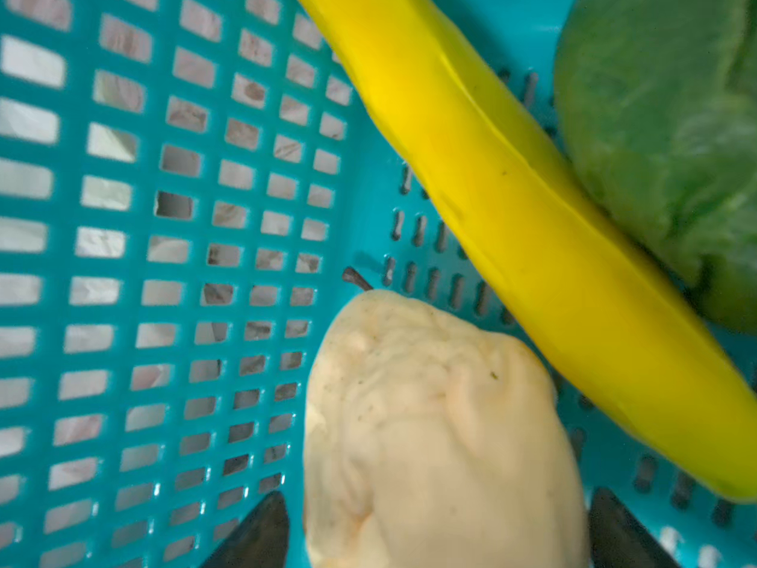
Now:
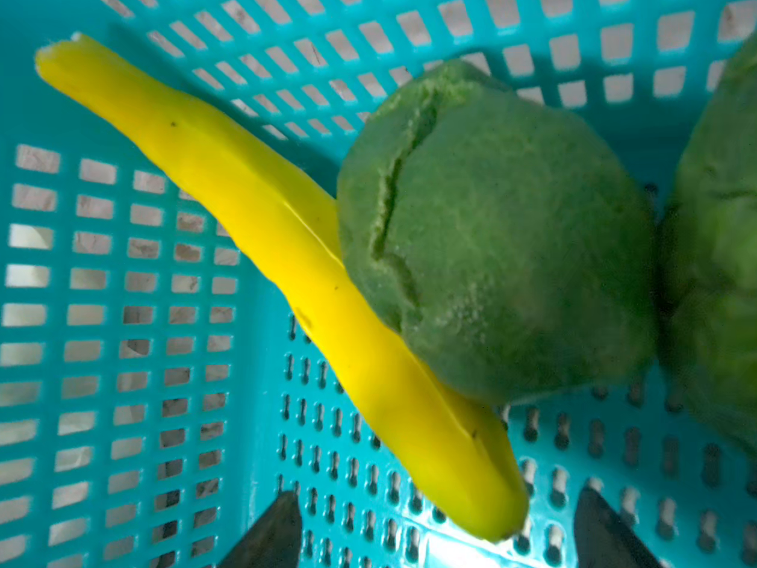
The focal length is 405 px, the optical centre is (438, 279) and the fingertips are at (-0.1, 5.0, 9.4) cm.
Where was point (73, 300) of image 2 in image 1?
[168, 138]
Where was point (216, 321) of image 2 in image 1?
[314, 203]
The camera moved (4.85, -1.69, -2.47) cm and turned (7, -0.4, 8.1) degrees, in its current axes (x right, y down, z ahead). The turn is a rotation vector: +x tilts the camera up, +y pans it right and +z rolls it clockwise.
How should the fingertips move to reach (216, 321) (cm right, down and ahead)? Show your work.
Same point in image 1: (314, 203)
Lens distortion: small
With the camera's turn undone = (314, 203) rotated by (-7, 0.4, -8.1) degrees = (313, 271)
Shift in x = 313 − 216 = 97 px
Pixels from centre = 313 − 438 = -125 px
Depth = (focal length × move right − pixels from centre × move ahead) ÷ shift = (405 × 4.85 − (-125) × (-2.47)) ÷ 97 = (1964.25 − 308.75) ÷ 97 = 1655.5 ÷ 97 = 17.1 cm
Right of the camera = (x − centre x) × depth ÷ focal length = (216 − 438) × 17.1 ÷ 405 = -9.4 cm
Down from the camera = (y − centre y) × depth ÷ focal length = (321 − 279) × 17.1 ÷ 405 = 1.8 cm
Offset = (right, down, depth) − fingertips = (-9.4, 1.8, 17.1) − (-0.1, 5.0, 9.4) = (-9.3, -3.2, 7.7) cm
Between the fingers? no
